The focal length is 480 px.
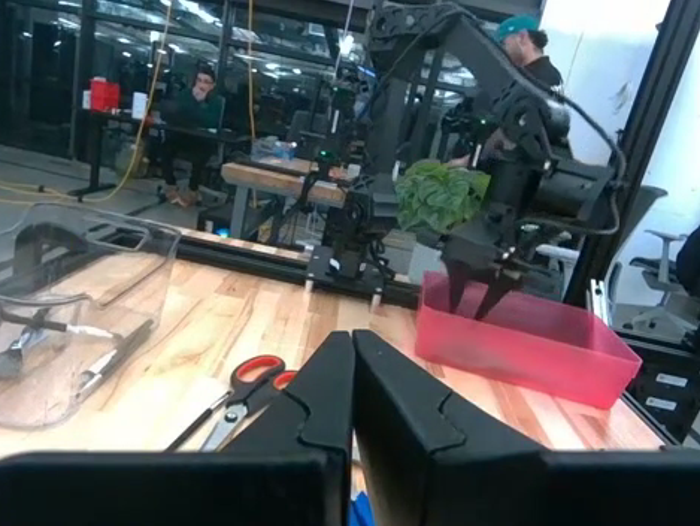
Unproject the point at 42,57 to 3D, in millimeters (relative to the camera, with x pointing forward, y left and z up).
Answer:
(4066, 2717, 1818)

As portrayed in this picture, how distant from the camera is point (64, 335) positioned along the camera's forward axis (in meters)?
0.33

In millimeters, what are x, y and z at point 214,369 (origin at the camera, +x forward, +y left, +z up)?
(487, 140, -110)

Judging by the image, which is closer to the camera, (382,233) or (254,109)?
(382,233)

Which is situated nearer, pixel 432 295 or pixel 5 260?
pixel 5 260

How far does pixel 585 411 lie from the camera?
23.17 inches

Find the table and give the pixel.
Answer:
[223,136]

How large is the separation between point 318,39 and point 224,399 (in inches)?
163.07

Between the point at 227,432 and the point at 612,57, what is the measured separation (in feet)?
14.61

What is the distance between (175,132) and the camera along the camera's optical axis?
3.92 m

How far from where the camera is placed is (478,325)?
59.6 cm

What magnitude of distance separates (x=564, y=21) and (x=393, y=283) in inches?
160.66

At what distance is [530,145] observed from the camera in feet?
1.82

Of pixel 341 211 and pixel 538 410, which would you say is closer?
pixel 538 410

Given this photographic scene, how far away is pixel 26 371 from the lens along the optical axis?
0.33 m

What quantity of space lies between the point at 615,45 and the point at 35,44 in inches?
189.67

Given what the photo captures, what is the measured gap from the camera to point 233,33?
13.094 ft

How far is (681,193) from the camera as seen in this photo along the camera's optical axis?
12.033 feet
